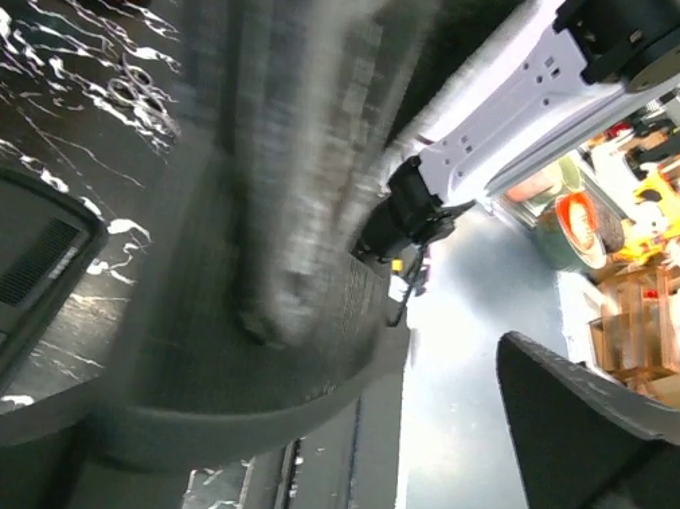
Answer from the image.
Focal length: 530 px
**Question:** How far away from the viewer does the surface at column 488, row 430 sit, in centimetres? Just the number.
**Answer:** 64.5

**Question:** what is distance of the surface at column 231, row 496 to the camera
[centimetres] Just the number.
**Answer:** 40.5

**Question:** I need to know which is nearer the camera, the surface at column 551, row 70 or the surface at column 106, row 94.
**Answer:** surface at column 551, row 70

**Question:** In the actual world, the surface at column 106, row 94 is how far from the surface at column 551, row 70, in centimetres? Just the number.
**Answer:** 40.1

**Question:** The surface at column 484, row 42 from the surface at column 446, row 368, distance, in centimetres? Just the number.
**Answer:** 60.6

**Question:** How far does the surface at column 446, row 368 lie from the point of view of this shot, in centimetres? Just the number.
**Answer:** 64.9

